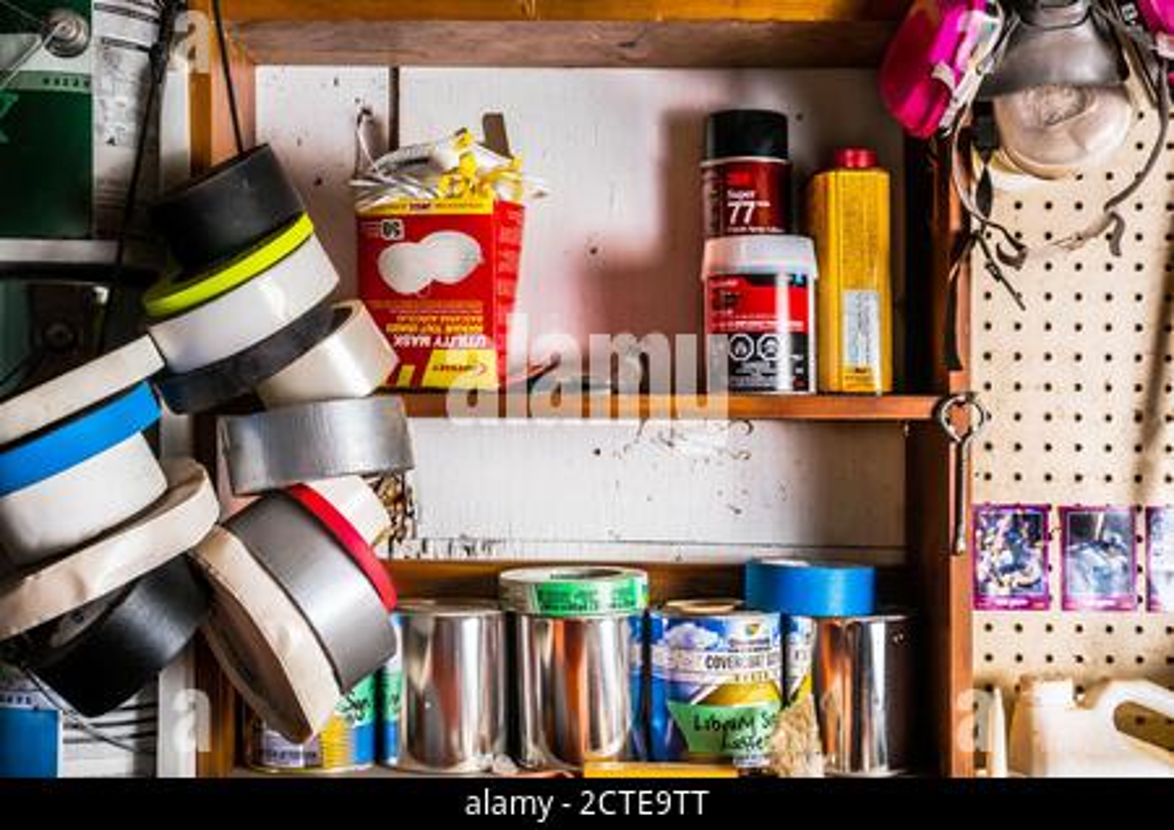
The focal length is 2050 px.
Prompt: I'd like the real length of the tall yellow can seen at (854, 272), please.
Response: 17 centimetres.

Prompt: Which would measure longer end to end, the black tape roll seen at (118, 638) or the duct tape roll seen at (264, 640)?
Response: The duct tape roll.

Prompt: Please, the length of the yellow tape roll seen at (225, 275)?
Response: 12 centimetres.

